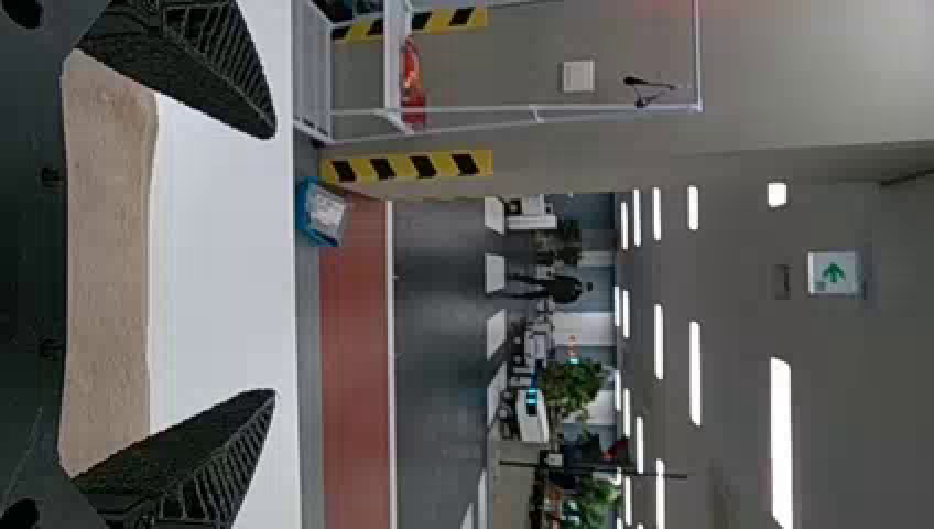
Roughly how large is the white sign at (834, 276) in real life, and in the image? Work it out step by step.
Actual span ~ 22.6 cm
Edges: (834, 252), (834, 294)
Span in the image = 294 - 252 = 42 px
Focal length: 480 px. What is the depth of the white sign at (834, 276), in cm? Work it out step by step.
Depth = focal length * actual span / span in the image = 480 * 22.6 / 42 = 258.3 cm
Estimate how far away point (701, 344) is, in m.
5.690
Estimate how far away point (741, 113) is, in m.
1.798
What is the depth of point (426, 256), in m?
3.910
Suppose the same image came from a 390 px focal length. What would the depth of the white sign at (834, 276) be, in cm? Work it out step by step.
Depth = focal length * actual span / span in the image = 390 * 22.6 / 42 = 209.9 cm
